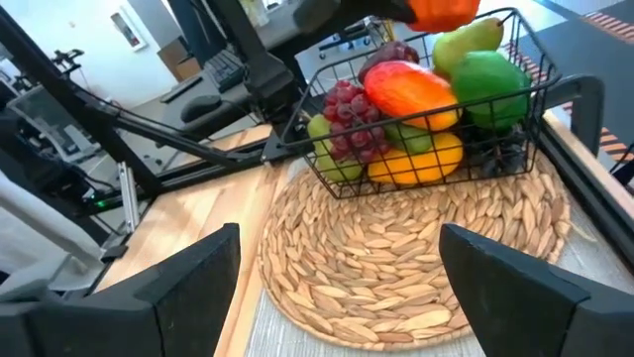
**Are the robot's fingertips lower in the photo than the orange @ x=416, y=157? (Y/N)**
Y

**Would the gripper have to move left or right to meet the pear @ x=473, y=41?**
right

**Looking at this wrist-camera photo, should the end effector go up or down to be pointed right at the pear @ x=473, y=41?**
up

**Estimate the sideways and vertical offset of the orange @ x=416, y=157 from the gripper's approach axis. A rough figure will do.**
104 millimeters to the right, then 48 millimeters down

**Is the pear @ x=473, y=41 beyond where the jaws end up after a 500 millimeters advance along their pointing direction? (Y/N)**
N

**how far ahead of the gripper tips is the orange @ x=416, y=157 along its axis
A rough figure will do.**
about 256 millimeters

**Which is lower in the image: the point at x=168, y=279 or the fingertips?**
the point at x=168, y=279

